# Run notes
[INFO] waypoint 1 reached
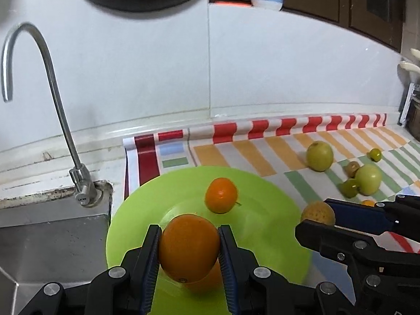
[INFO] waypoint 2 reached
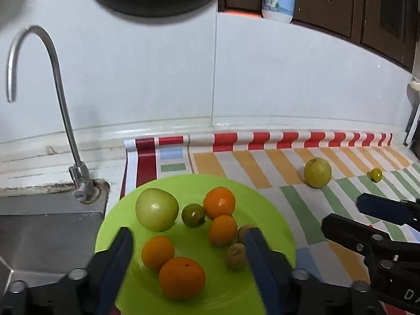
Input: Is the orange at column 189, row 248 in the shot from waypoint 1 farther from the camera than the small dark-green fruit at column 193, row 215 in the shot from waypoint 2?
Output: no
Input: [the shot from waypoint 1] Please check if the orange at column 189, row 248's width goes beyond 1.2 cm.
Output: yes
